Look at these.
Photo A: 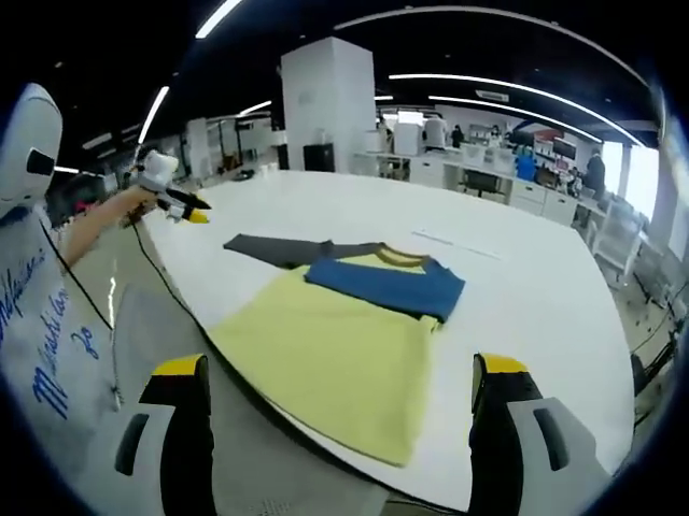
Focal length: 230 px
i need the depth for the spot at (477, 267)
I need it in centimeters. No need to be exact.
48 centimeters
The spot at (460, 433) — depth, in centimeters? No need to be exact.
19 centimeters
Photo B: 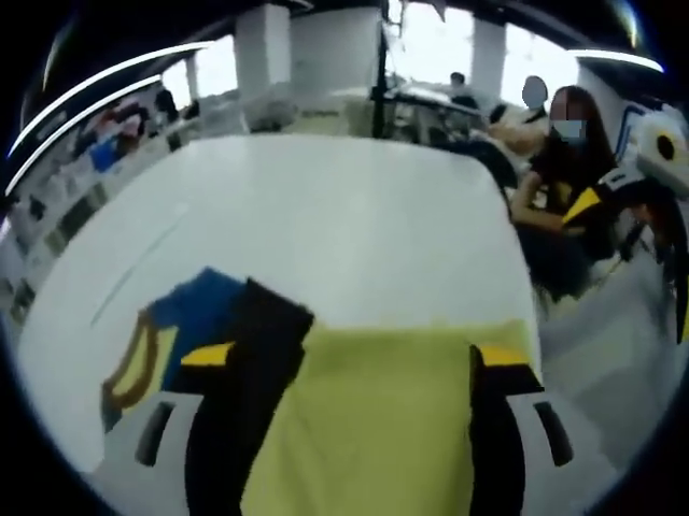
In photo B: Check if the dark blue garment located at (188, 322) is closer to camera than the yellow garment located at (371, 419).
No
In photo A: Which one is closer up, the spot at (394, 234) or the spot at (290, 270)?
The spot at (290, 270)
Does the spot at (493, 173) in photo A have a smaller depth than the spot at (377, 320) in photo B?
No
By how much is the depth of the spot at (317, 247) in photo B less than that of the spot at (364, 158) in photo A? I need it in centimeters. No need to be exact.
294 centimeters
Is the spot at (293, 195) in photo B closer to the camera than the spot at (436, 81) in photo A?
Yes
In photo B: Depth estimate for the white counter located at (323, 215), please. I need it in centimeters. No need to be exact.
33 centimeters
